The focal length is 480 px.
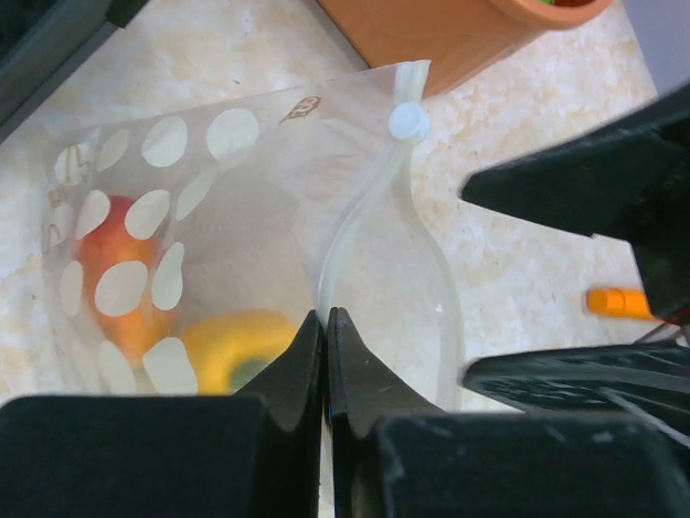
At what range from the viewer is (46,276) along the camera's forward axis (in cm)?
30.7

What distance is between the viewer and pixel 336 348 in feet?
0.363

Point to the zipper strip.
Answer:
[356,219]

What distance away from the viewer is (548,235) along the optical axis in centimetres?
49.5

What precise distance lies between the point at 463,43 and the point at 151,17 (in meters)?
0.236

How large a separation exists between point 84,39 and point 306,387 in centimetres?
21.3

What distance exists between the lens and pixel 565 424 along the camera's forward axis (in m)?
0.034

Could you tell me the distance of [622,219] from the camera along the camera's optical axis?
0.644 ft

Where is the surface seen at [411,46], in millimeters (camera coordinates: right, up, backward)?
(50, 160, -361)

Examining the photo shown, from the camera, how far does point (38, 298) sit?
30.3 centimetres

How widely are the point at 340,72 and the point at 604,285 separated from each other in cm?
35.5

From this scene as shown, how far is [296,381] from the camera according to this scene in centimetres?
8.9

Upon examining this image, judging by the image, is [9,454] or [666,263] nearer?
[9,454]

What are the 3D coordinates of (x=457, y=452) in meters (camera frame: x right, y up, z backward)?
(0.007, -0.013, -0.032)

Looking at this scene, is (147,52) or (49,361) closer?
(49,361)

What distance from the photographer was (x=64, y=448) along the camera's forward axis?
0.030 meters

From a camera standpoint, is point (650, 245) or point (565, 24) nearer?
point (650, 245)

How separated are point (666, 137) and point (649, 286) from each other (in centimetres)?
5.9
